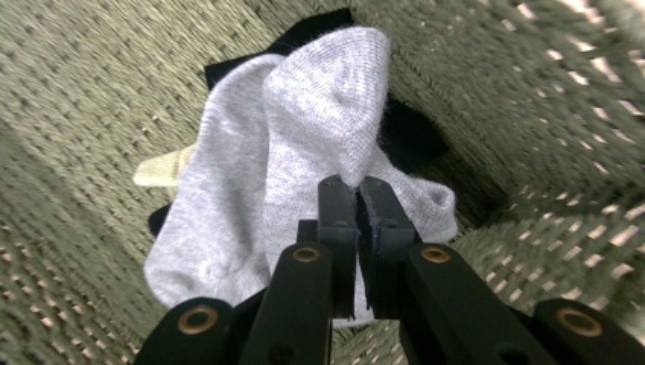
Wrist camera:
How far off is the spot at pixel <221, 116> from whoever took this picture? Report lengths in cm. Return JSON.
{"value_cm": 13.5}
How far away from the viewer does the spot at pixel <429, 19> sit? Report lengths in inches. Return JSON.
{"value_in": 5.6}
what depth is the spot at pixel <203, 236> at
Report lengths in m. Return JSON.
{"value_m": 0.154}
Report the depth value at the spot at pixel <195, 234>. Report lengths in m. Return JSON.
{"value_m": 0.155}
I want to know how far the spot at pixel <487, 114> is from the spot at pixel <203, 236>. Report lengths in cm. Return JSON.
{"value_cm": 15.3}
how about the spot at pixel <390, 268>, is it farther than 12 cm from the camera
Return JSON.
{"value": false}
